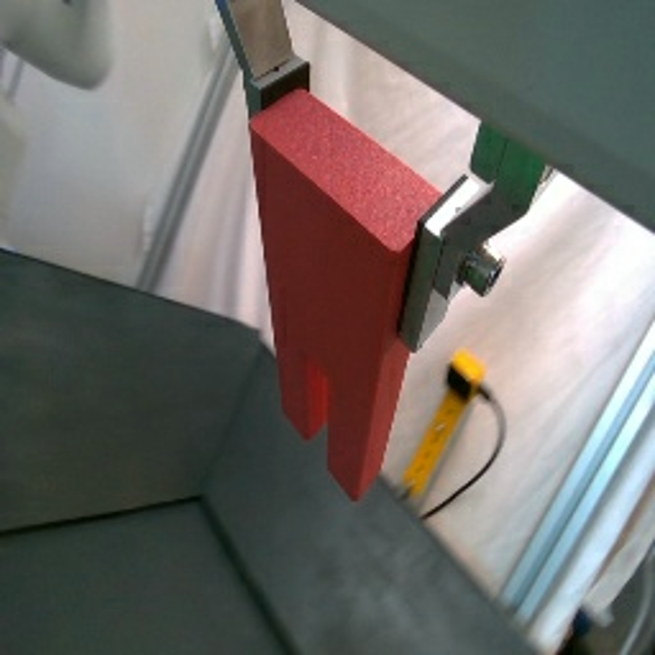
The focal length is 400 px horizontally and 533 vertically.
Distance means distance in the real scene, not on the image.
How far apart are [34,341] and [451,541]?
58.0 centimetres

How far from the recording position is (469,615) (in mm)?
476

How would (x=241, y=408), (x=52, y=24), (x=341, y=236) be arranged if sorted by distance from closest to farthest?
(x=341, y=236)
(x=52, y=24)
(x=241, y=408)

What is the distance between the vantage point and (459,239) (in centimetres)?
9.6

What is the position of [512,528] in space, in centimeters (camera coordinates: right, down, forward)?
(27.5, 21.1, 56.5)

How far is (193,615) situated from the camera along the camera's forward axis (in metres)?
0.43

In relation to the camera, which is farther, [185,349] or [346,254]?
[185,349]

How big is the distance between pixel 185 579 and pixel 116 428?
15.6 centimetres

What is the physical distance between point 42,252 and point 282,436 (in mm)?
667

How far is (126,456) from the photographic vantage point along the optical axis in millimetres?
481

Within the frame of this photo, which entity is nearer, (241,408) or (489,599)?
(489,599)

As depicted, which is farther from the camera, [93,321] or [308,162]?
[93,321]

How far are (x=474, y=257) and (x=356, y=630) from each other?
465mm

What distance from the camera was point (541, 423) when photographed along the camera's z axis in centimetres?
56.4

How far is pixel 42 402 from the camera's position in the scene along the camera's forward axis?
41.3 centimetres

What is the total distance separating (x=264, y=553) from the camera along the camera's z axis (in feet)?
1.71

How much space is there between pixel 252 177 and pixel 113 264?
0.40 meters

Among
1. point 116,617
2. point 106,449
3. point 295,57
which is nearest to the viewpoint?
point 295,57

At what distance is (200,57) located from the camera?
0.99 m

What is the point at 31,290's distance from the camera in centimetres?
42.0

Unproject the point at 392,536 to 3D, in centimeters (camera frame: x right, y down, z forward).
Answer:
(9.7, 20.4, 52.9)

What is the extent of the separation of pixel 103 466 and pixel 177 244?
625 mm

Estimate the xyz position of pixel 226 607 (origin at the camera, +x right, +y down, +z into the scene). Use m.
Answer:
(-0.109, 0.242, 0.463)
